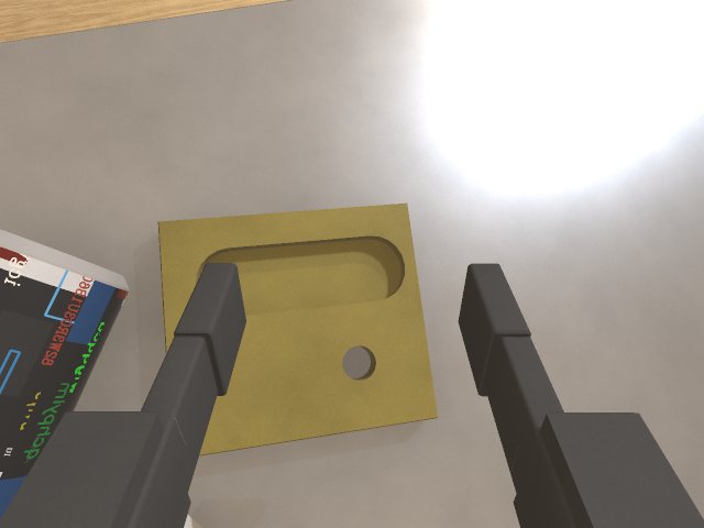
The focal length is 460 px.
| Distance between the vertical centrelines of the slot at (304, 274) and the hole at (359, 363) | 2 in |
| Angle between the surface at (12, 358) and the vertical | 54 deg |
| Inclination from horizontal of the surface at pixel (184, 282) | 0 deg |
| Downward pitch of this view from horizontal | 77 deg |
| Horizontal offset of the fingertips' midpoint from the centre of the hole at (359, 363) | 1 in |
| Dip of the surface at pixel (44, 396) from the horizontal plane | 63 deg |
